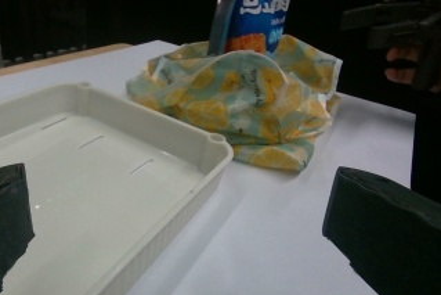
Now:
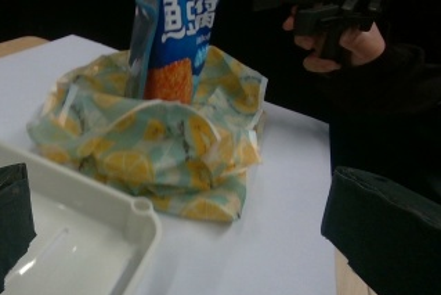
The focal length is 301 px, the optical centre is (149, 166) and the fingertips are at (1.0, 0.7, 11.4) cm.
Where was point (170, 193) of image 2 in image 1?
[241, 142]
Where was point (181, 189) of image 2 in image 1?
[251, 138]
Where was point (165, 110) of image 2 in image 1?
[240, 58]
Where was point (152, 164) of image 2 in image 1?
[227, 106]
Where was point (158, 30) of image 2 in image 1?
[237, 3]
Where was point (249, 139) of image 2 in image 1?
[318, 98]
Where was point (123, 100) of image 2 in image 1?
[204, 59]
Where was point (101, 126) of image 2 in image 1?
[185, 80]
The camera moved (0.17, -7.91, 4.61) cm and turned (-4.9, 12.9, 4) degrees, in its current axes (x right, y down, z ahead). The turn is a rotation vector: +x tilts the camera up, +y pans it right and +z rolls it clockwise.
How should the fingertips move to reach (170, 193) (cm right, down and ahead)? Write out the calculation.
In image 1: (241, 142)
Lens distortion: small
With the camera's turn undone = (241, 142) rotated by (4.9, -12.9, -4) degrees = (168, 113)
Disparity in y = 113 - 193 = -80 px
Pixels from centre = 113 - 166 = -53 px
Depth = (focal length * move down - pixels from centre * move ahead) / disparity = (301 * (-7.91) - (-53) * 4.61) / (-80) = (-2380.91 - (-244.33)) / (-80) = -2136.58 / (-80) = 26.7 cm
Right of the camera = (x - centre x) * depth / focal length = (170 - 149) * 26.7 / 301 = 1.9 cm
Down from the camera = (y - centre y) * depth / focal length = (193 - 166) * 26.7 / 301 = 2.4 cm
Offset = (right, down, depth) - fingertips = (1.9, 2.4, 26.7) - (1.0, 0.7, 11.4) = (0.9, 1.7, 15.3) cm
Between the fingers? no
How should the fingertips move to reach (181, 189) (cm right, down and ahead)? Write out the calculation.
In image 1: (251, 138)
Lens distortion: small
With the camera's turn undone = (251, 138) rotated by (4.9, -12.9, -4) degrees = (178, 109)
Disparity in y = 109 - 189 = -80 px
Pixels from centre = 109 - 166 = -57 px
Depth = (focal length * move down - pixels from centre * move ahead) / disparity = (301 * (-7.91) - (-57) * 4.61) / (-80) = (-2380.91 - (-262.77)) / (-80) = -2118.14 / (-80) = 26.5 cm
Right of the camera = (x - centre x) * depth / focal length = (181 - 149) * 26.5 / 301 = 2.8 cm
Down from the camera = (y - centre y) * depth / focal length = (189 - 166) * 26.5 / 301 = 2.0 cm
Offset = (right, down, depth) - fingertips = (2.8, 2.0, 26.5) - (1.0, 0.7, 11.4) = (1.8, 1.3, 15.1) cm
Between the fingers? no
